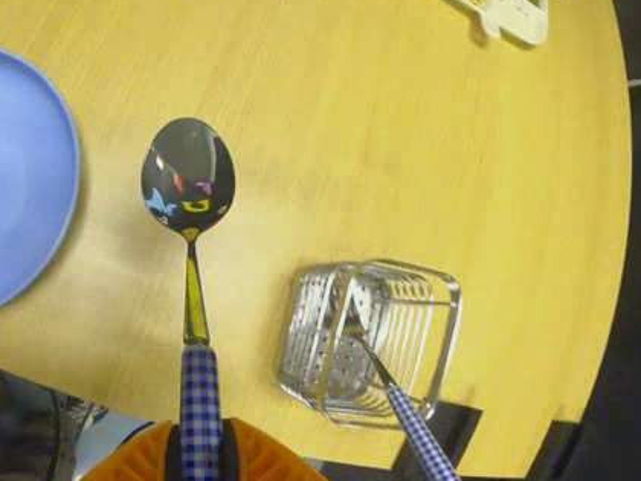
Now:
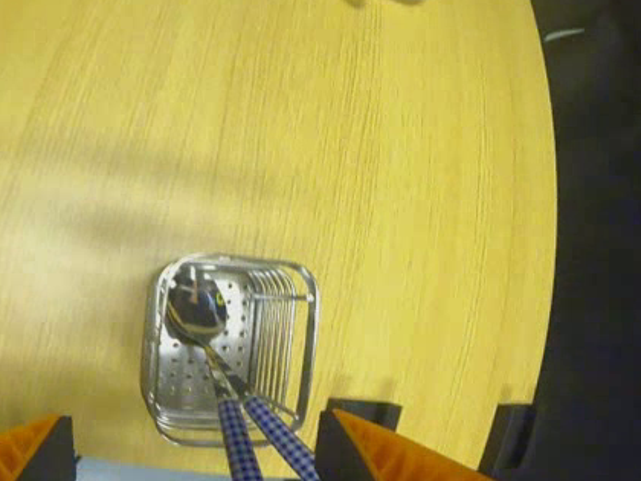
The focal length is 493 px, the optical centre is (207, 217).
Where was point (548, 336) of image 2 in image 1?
[602, 365]
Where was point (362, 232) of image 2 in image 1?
[471, 253]
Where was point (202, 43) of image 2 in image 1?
[354, 65]
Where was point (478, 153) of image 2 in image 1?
[568, 192]
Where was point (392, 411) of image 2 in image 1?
[473, 415]
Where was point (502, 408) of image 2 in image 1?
[555, 424]
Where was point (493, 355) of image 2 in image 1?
[555, 375]
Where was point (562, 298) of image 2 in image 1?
[615, 330]
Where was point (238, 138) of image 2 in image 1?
[380, 157]
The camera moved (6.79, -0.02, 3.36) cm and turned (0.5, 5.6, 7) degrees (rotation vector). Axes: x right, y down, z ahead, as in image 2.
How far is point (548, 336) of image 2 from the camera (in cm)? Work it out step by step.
Match in image 1: (602, 365)
Lens distortion: too large to triangulate
Depth by eye ≈ 36.9 cm
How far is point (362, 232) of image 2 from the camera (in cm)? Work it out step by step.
Match in image 1: (471, 253)
Lens distortion: too large to triangulate
Depth by eye ≈ 33.7 cm
